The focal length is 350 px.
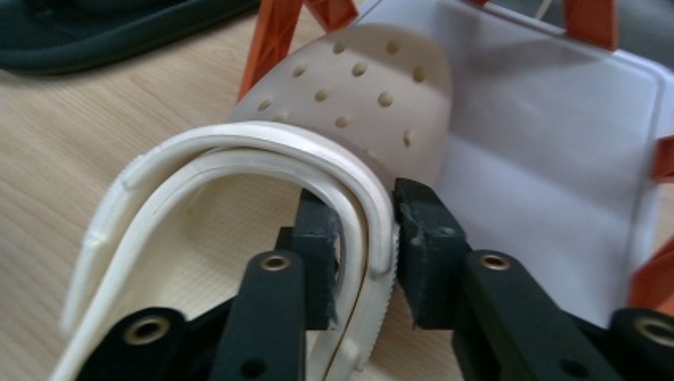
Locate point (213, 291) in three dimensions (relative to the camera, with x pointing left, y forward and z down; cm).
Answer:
(5.3, 14.8, 4.3)

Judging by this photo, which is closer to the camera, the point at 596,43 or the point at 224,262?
the point at 224,262

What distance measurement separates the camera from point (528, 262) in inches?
7.02

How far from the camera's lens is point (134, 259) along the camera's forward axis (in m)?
0.10

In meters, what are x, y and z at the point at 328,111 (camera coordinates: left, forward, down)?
(0.003, 0.128, -0.029)

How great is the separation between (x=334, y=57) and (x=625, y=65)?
251 millimetres

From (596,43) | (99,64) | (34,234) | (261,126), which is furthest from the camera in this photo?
(596,43)

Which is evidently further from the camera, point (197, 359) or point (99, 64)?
point (99, 64)

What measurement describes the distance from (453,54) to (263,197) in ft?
0.66

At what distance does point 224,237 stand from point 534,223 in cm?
16.3

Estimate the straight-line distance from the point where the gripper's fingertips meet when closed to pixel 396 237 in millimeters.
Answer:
25

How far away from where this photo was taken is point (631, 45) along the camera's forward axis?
0.939 ft

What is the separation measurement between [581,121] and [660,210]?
0.07m

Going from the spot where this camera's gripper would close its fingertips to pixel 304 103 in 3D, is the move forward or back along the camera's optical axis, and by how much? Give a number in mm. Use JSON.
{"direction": "forward", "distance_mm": 21}

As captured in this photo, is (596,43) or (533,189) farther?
(596,43)

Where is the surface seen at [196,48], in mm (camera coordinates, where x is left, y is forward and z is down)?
(110, 271, -112)

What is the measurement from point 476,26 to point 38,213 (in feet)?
1.09

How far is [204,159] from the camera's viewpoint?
0.09 meters

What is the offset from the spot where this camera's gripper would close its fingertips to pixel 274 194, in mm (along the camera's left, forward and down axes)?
(34, 29, -5)

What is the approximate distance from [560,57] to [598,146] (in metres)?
0.09

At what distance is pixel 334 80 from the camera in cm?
14.3

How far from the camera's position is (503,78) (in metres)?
0.25

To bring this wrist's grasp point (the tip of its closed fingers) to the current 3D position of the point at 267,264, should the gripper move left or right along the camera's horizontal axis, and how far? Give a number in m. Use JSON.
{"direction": "left", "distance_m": 0.023}

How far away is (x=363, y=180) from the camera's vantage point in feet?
0.28

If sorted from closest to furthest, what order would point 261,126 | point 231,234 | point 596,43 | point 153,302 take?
point 261,126
point 153,302
point 231,234
point 596,43

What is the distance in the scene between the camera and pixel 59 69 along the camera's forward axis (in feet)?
0.79

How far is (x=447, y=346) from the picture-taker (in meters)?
0.17
